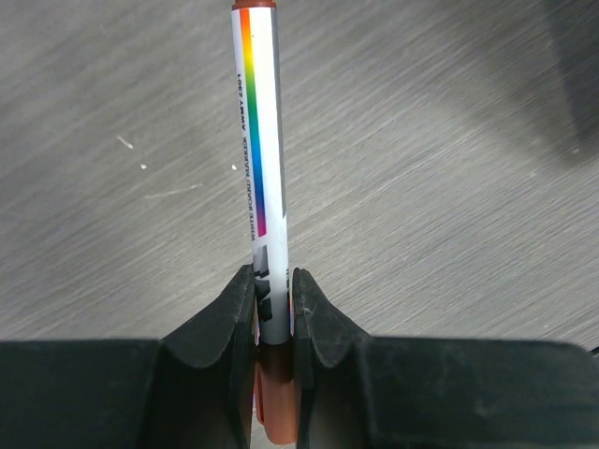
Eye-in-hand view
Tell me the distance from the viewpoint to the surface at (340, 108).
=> approx. 25.7 cm
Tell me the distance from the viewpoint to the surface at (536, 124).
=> approx. 28.3 cm
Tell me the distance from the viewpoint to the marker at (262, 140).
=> approx. 10.2 cm
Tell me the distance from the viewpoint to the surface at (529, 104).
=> approx. 27.8 cm
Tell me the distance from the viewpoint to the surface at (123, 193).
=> approx. 24.9 cm
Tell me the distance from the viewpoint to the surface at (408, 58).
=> approx. 25.5 cm
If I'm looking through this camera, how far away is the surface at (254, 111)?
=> approx. 10.0 cm
